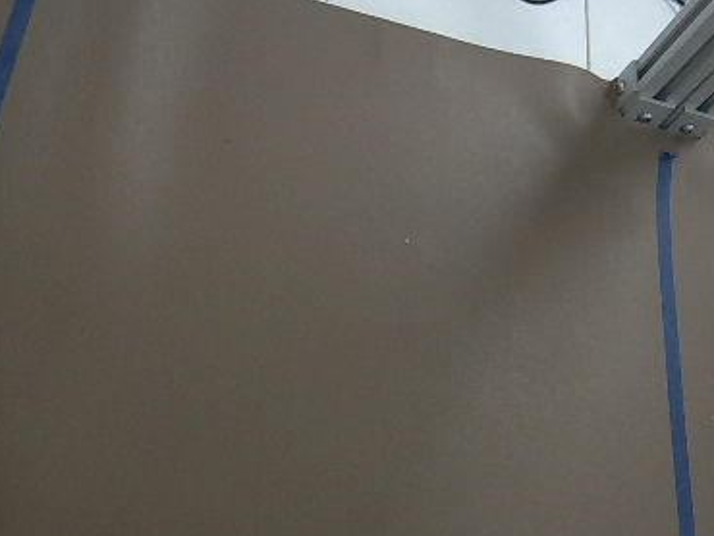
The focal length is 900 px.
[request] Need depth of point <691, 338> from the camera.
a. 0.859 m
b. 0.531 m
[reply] b. 0.531 m
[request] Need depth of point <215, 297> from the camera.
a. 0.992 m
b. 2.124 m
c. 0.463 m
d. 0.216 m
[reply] c. 0.463 m
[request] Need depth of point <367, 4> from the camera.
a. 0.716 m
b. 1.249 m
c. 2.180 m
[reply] a. 0.716 m
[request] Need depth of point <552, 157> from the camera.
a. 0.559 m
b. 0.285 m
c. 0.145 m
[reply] a. 0.559 m
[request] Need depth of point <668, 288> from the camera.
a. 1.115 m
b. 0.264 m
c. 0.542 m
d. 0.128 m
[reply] c. 0.542 m
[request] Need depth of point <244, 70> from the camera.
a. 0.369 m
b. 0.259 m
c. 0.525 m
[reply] c. 0.525 m
